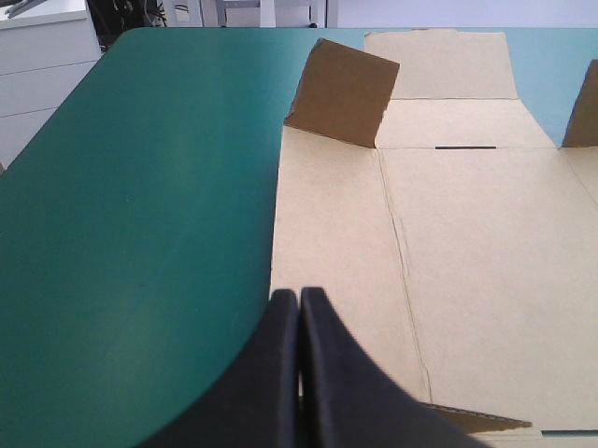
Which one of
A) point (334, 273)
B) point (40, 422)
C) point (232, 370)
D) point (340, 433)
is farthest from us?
point (334, 273)

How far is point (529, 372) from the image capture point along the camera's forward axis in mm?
285

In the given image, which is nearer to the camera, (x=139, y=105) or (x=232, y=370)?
(x=232, y=370)

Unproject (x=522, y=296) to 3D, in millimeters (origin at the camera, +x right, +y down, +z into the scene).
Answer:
(160, 67, 328)

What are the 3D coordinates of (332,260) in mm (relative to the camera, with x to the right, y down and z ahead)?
(28, 45, 348)

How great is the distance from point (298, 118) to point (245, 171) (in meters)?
0.075

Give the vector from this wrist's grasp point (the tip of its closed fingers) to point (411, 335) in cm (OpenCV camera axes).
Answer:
(7.5, 5.7, 18.5)

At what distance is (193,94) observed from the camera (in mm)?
565

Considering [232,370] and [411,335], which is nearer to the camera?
[232,370]

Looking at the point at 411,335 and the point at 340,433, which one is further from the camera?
the point at 411,335

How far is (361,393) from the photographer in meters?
0.072

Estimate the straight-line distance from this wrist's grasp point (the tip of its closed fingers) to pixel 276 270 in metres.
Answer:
0.217

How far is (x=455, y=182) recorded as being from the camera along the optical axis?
427mm

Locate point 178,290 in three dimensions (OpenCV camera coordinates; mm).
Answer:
(-84, 65, 335)

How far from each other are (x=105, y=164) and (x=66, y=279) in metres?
0.146

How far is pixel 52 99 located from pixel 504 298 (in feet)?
5.235

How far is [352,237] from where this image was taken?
368 mm

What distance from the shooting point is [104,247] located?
0.370 meters

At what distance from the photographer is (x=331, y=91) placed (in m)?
0.437

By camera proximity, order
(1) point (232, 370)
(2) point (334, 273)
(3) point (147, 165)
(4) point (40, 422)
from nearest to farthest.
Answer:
(1) point (232, 370) < (4) point (40, 422) < (2) point (334, 273) < (3) point (147, 165)

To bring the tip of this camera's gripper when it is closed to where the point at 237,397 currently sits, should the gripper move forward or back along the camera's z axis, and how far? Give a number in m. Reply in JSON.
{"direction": "back", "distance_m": 0.048}

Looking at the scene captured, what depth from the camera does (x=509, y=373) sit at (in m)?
0.284

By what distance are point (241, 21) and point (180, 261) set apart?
7.829 ft

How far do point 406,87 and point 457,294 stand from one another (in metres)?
0.300

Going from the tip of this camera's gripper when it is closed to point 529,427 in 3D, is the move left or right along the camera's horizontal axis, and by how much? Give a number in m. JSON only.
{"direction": "right", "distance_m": 0.128}

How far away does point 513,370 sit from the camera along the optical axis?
286 mm

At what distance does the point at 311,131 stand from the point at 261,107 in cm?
9.8
